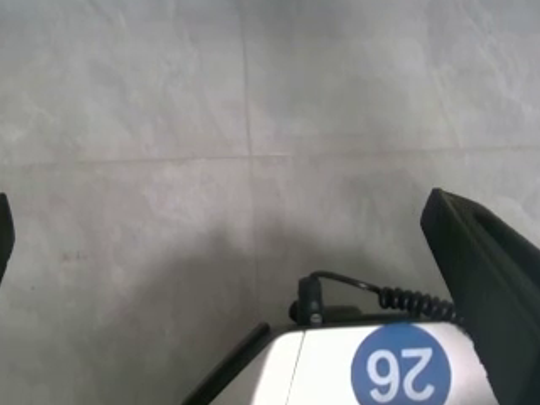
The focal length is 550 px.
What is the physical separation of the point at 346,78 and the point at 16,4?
0.510 metres

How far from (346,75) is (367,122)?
0.079m

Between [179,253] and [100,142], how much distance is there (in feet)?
0.656

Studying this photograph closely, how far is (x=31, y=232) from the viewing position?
739 millimetres

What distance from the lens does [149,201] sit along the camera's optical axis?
2.567ft

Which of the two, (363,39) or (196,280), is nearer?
(196,280)

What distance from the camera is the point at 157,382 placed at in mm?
743

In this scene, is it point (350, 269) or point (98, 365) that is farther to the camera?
point (350, 269)

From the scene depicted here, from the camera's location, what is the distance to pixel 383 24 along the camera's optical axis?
2.980ft

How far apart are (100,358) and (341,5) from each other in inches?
25.47

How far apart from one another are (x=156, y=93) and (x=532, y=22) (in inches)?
24.38

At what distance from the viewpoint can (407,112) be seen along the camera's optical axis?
2.935 ft

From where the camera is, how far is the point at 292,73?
2.827 ft

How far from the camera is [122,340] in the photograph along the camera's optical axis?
0.743m

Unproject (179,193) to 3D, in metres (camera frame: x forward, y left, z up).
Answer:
(0.794, 0.135, 0.014)

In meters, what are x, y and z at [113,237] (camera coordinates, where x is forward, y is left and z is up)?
(0.764, 0.227, -0.049)

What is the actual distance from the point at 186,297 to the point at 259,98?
1.037 ft

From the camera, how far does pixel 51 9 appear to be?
794mm

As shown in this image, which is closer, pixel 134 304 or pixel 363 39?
pixel 134 304

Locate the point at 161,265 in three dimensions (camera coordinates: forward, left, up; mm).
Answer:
(771, 159, -91)

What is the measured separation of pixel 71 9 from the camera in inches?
31.53
